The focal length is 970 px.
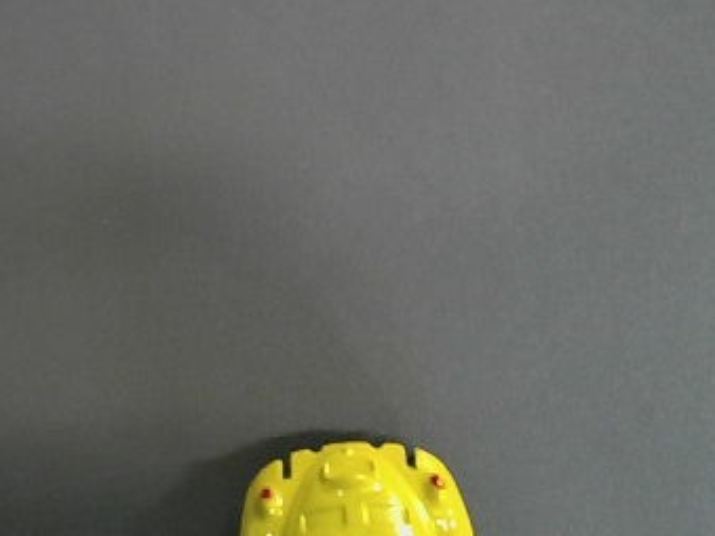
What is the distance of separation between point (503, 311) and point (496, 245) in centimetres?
1.3

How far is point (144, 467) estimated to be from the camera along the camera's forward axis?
19.1cm

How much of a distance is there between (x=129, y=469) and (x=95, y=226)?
49 mm

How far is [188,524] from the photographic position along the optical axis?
0.191 metres

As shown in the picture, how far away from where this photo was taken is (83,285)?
0.623 ft

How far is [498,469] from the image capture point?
194mm

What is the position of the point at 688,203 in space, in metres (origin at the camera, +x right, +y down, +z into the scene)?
(0.064, -0.012, 0.196)

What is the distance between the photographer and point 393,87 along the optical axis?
0.192 meters

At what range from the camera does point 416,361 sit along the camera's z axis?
7.62 inches

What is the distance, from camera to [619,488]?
196mm

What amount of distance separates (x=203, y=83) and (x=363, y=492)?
84 mm

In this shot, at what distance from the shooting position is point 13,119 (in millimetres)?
187

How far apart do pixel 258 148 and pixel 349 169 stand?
0.060ft

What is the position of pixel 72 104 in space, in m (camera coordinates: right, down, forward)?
(-0.056, -0.032, 0.188)

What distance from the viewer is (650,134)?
0.640 feet

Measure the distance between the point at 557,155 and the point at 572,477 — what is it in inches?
2.49

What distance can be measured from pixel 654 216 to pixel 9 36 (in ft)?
0.427

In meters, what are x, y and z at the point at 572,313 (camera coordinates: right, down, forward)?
(0.042, 0.009, 0.195)
